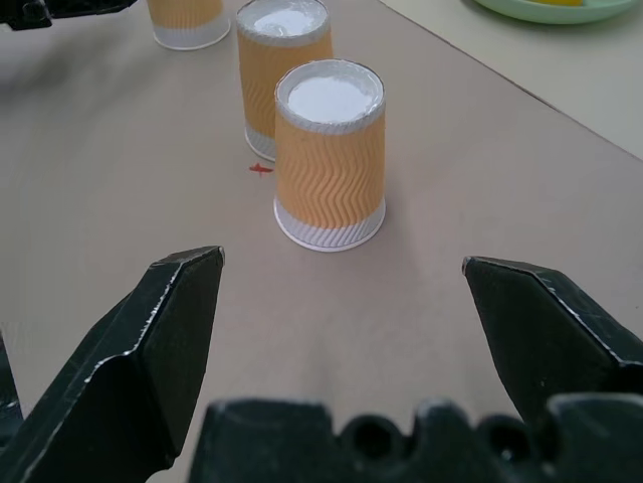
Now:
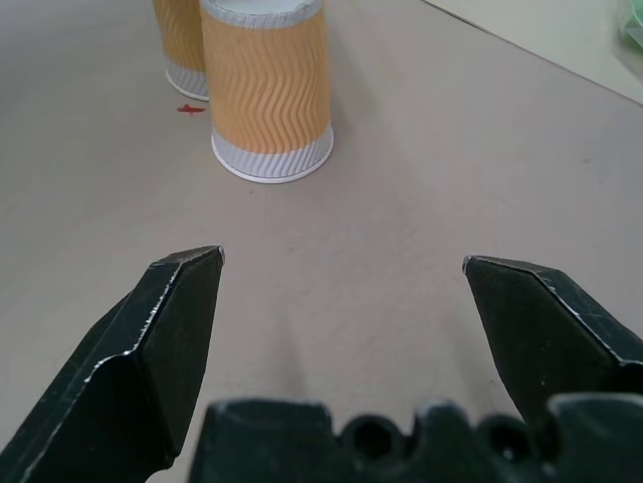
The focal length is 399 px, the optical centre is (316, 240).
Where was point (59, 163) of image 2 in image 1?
[146, 211]
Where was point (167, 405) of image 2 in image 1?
on the gripper
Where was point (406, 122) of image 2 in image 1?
[460, 200]
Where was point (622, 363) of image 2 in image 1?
on the gripper
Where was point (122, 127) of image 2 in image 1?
[200, 181]
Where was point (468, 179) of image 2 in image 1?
hidden
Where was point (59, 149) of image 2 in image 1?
[147, 197]
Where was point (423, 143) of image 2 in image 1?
[474, 224]
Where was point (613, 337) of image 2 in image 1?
on the gripper
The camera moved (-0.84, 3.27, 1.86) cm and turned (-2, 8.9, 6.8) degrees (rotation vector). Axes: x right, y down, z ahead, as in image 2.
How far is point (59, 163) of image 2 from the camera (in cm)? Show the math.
Match in image 1: (146, 211)
Lens distortion: small
Without the rotation = (146, 211) rotated by (2, -8.9, -6.8) degrees = (63, 220)
Parallax in y = 220 - 163 = 57 px
Pixels from centre = 220 - 240 = -20 px
Depth = (focal length × move down - pixels from centre × move ahead) / parallax = (399 × 3.27 - (-20) × 1.86) / 57 = (1304.73 - (-37.2)) / 57 = 1341.93 / 57 = 23.5 cm
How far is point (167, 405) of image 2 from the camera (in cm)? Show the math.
Match in image 1: it moves with the camera, so can't triangulate
Estimated depth ≈ 6.4 cm
